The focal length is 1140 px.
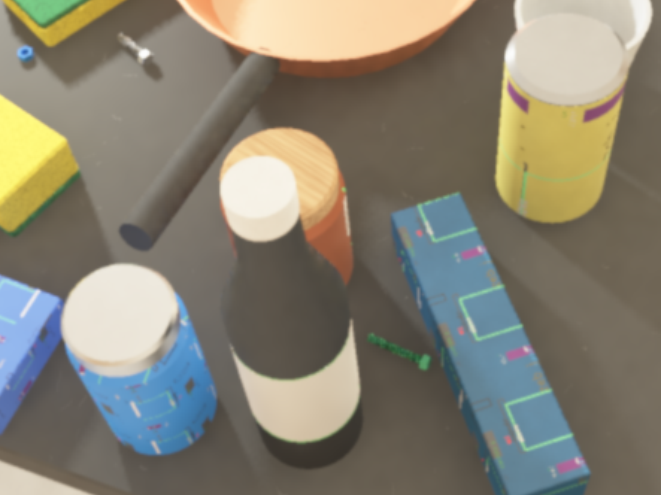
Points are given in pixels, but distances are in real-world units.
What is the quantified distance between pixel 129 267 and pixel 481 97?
0.30 m

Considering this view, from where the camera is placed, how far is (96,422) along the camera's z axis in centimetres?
65.9

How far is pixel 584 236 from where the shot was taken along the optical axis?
701mm

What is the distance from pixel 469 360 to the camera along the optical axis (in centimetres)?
62.2

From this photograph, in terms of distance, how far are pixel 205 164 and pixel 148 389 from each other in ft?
0.54

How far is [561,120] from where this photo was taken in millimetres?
618

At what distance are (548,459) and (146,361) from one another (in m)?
0.21

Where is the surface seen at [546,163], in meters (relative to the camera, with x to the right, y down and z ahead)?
(0.124, -0.048, 0.653)

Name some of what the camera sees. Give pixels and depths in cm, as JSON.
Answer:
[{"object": "pan", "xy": [311, 2], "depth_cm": 81.8}, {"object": "jar", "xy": [139, 358], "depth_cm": 55.1}]

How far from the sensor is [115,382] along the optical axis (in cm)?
56.4

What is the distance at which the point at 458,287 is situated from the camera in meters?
0.65

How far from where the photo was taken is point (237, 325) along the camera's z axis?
0.52 m

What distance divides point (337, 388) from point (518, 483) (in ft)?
0.35

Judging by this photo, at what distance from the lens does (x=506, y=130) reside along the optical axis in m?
0.66

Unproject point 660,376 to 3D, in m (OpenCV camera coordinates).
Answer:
(0.187, 0.073, 0.648)
